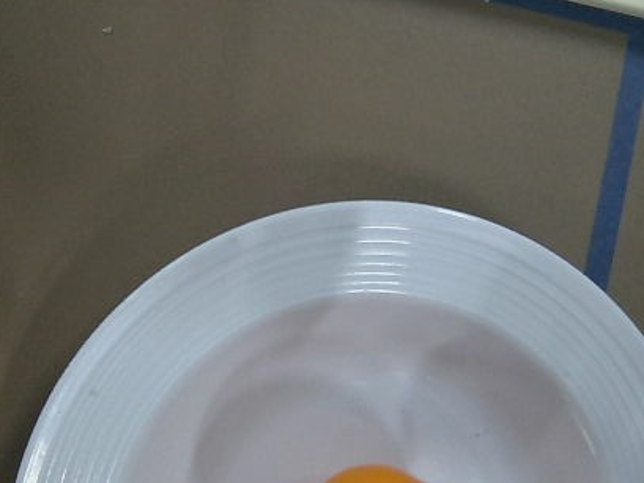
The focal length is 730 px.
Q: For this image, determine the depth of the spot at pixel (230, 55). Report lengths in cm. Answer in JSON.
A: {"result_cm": 26}
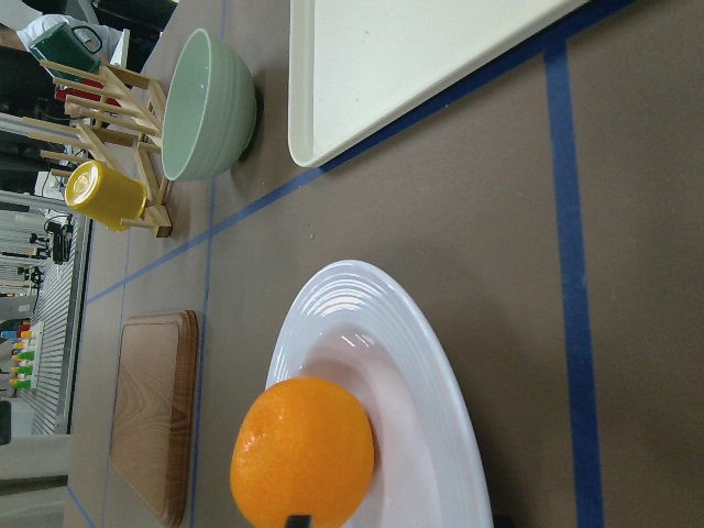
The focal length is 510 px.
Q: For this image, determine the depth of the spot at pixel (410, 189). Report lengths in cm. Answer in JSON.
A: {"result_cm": 27}
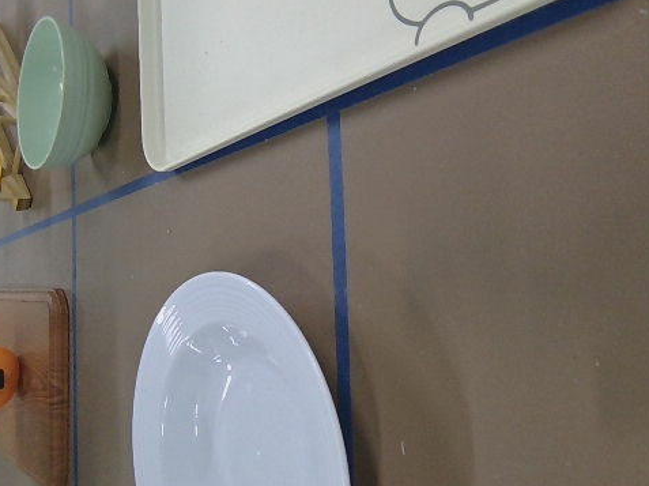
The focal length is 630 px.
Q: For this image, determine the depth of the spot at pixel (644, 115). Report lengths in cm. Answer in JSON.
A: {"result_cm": 22}
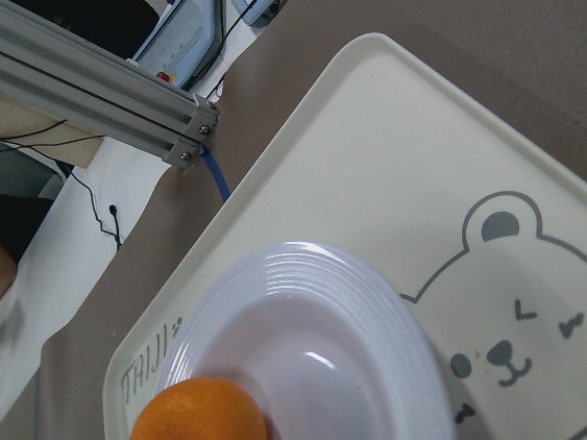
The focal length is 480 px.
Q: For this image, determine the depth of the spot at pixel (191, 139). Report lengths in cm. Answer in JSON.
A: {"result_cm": 45}
